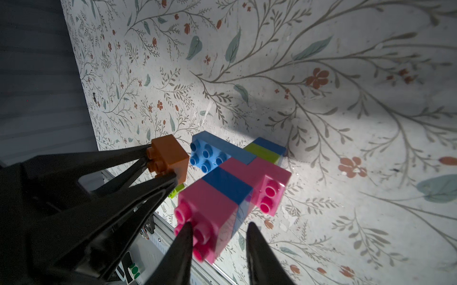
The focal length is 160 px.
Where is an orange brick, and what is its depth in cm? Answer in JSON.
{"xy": [169, 156], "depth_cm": 12.7}
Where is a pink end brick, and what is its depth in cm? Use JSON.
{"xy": [260, 174], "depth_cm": 12.3}
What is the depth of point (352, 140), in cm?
13.0
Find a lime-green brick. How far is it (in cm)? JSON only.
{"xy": [256, 149], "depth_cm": 15.7}
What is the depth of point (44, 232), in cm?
7.4
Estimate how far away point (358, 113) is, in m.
0.124
